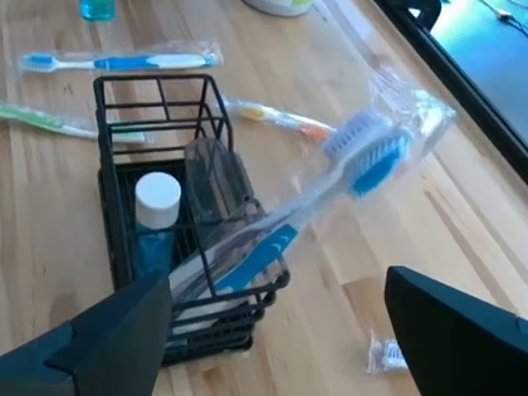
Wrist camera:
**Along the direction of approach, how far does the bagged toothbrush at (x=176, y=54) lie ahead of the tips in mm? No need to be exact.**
354 mm.

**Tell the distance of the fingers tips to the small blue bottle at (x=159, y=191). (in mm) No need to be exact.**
112 mm.

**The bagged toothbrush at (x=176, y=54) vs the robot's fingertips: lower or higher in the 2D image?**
Higher.

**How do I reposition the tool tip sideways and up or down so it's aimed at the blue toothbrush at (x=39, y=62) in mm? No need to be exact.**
Left 198 mm; up 54 mm.

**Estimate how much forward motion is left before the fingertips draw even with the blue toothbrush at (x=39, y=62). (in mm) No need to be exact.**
292 mm.

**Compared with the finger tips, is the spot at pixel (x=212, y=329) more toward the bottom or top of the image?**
Bottom.

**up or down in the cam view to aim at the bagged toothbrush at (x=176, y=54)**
Up.

